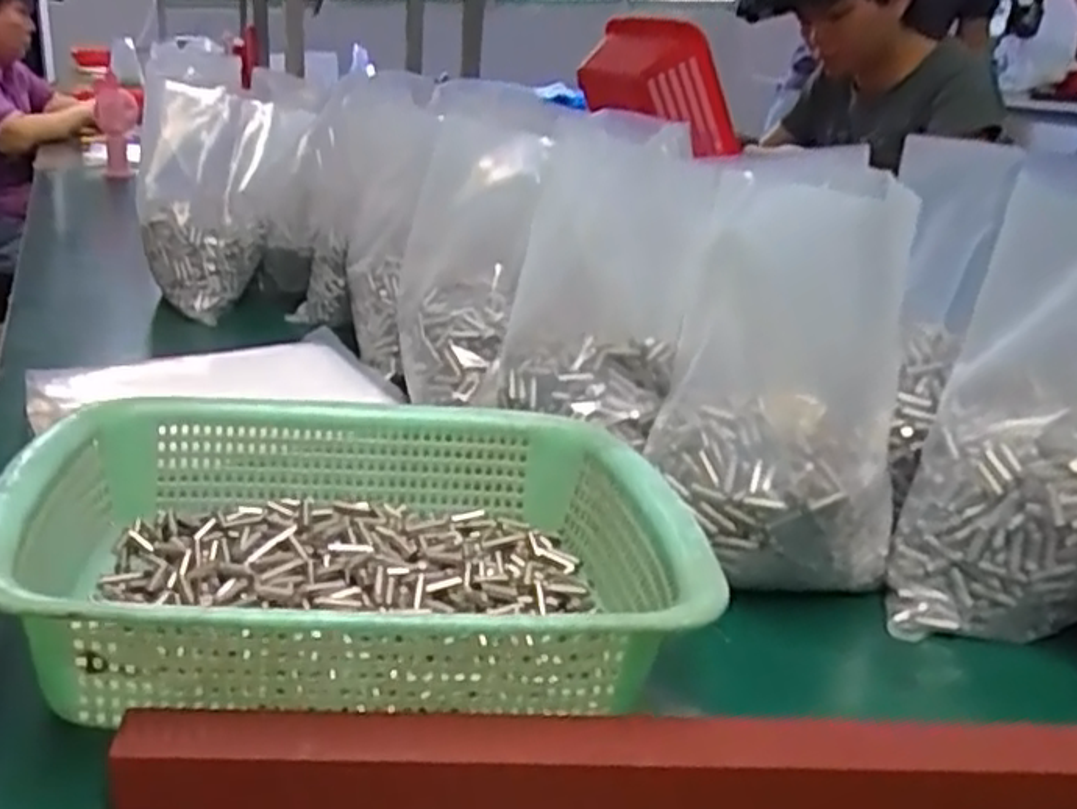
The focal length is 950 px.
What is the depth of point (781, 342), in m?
0.436
